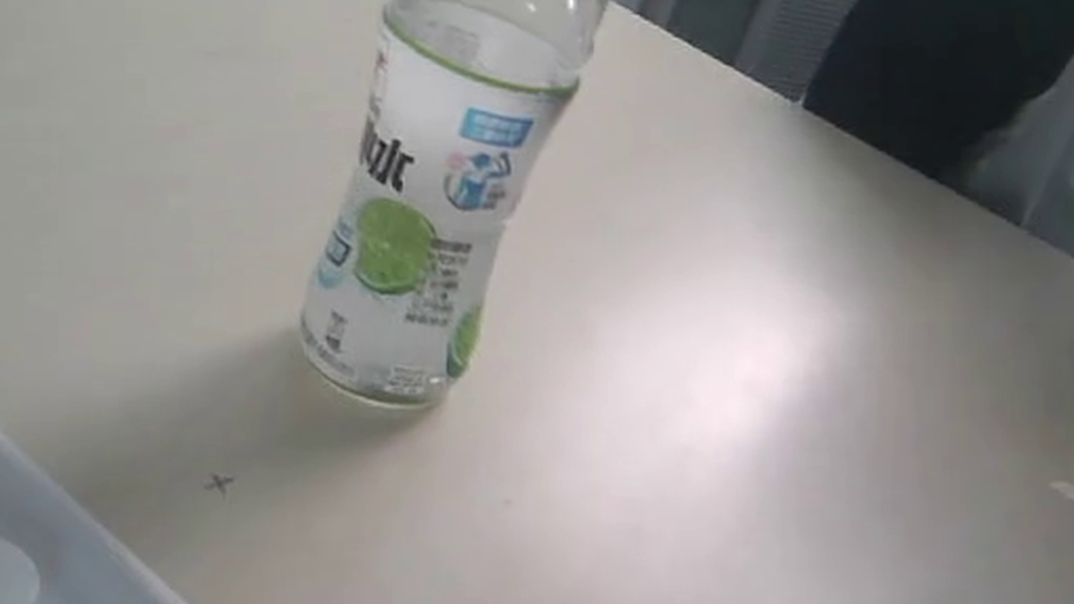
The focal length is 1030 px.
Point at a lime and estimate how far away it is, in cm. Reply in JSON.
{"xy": [397, 235], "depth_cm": 35.5}
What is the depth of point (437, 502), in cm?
37.5
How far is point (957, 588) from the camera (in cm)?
45.2
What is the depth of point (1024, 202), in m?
0.943
